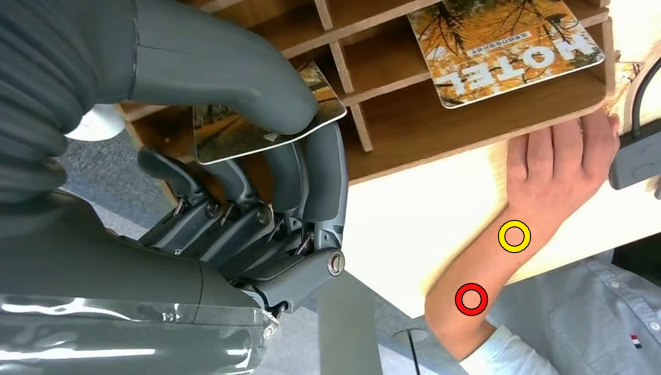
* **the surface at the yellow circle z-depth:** 36.8 centimeters.
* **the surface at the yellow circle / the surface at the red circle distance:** 10.3 centimeters.
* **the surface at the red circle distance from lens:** 42.3 centimeters.
